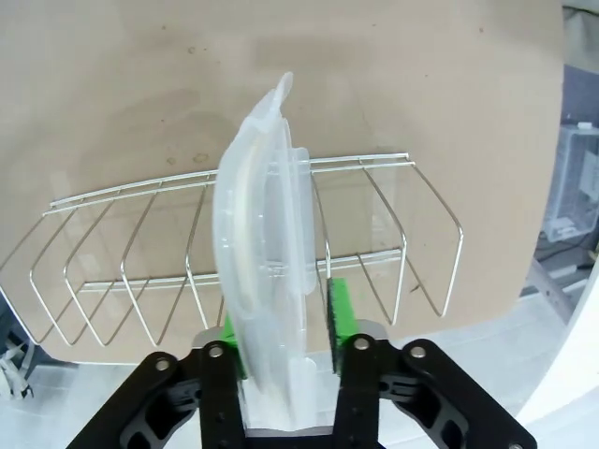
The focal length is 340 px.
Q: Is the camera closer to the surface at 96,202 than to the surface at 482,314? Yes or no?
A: Yes
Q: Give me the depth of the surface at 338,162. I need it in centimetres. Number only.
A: 24.5
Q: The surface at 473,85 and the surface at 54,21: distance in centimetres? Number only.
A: 32.6
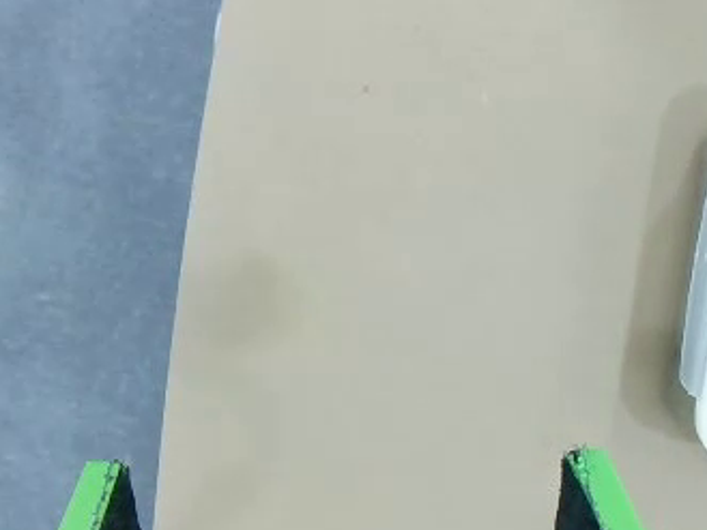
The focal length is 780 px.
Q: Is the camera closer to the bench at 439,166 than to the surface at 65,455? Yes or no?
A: Yes
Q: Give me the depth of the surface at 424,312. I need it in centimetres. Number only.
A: 38.7
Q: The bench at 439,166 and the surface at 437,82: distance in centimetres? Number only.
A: 4.2
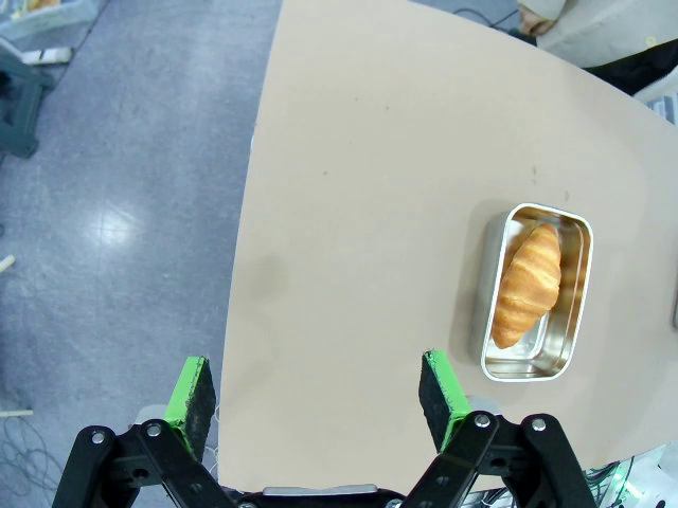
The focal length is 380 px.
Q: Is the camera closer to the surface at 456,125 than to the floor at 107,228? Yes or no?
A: Yes
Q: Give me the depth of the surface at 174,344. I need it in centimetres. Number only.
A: 123.1
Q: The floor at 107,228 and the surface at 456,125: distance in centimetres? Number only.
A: 120.1
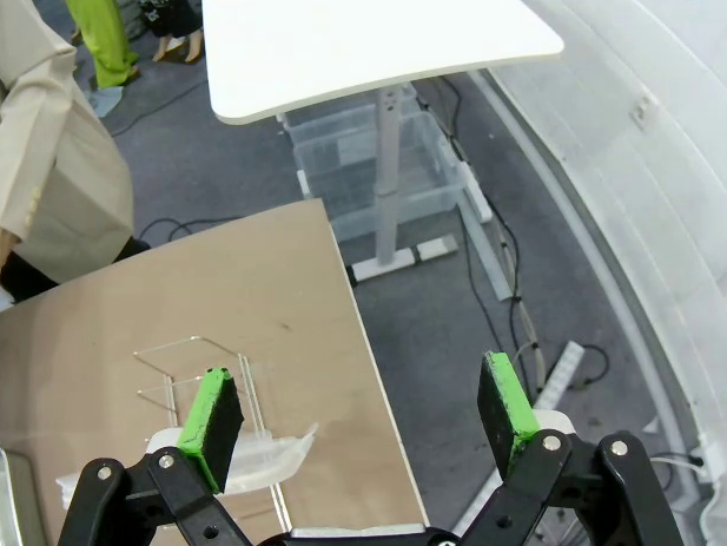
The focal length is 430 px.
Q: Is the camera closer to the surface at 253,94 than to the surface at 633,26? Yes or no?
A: Yes
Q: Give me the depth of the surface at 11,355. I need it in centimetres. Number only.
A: 41.6
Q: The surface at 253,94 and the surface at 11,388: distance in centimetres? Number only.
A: 54.9
